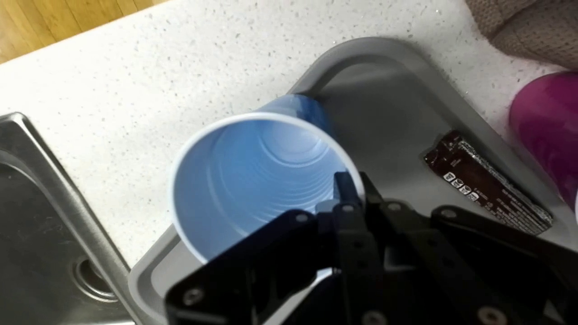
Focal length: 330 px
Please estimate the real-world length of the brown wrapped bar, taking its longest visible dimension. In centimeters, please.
11.8
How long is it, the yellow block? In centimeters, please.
no yellow block visible
